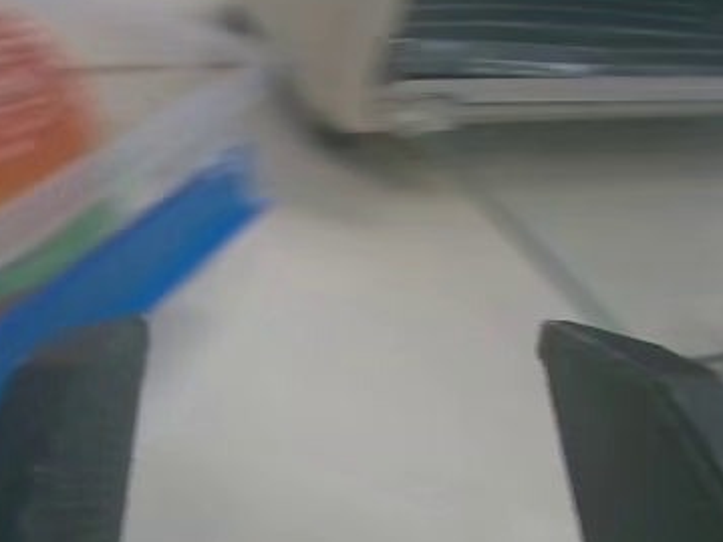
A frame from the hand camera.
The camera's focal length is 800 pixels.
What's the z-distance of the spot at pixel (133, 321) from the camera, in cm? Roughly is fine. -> 9 cm
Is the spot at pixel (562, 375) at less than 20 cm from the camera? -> yep
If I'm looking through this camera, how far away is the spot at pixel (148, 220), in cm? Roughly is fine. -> 16 cm
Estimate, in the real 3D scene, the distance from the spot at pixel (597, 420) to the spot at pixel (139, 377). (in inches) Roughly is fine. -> 2 in
